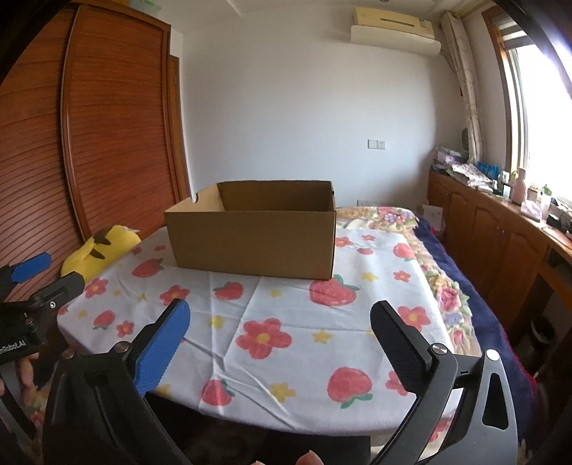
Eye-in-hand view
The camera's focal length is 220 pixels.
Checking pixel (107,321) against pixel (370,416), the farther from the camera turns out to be pixel (107,321).
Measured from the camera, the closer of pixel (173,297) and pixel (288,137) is pixel (173,297).
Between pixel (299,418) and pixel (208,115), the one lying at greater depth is pixel (208,115).
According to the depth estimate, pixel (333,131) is 180.1 centimetres from the camera.
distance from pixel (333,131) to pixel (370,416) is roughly 204.2 centimetres
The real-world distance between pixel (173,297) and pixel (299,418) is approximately 27.2 centimetres.
